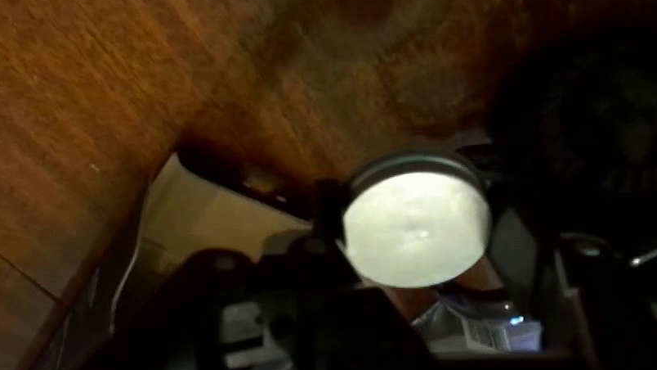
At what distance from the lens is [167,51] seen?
0.213 m

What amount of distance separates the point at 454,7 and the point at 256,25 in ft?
0.226

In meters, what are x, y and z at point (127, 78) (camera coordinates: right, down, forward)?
(-0.076, -0.040, 0.220)

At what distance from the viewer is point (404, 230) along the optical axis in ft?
0.527

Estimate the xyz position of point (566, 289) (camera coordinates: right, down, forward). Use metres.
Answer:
(0.043, 0.019, 0.111)

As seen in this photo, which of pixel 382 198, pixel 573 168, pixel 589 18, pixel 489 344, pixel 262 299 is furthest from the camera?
pixel 489 344

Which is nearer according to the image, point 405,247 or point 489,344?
point 405,247

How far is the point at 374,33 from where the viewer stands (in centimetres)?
21.3

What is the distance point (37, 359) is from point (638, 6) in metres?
0.353

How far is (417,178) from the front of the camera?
5.94 inches

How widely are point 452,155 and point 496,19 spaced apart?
0.082m

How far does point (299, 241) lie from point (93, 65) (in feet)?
0.430

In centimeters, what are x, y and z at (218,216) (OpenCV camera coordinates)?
(-4.9, 1.4, 26.9)

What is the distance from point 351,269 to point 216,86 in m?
0.127

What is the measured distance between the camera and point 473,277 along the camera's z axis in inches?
12.37

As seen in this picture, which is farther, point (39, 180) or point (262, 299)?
point (39, 180)

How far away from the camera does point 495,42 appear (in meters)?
0.217

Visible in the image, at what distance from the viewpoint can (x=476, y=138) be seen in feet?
0.817

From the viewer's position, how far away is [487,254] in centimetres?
16.9

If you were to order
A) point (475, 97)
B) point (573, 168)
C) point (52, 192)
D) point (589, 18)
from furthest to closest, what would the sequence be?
1. point (52, 192)
2. point (475, 97)
3. point (589, 18)
4. point (573, 168)

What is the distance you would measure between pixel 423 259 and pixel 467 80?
90 millimetres

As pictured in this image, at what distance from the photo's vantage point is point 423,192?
153 millimetres

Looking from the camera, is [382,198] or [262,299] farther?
[382,198]
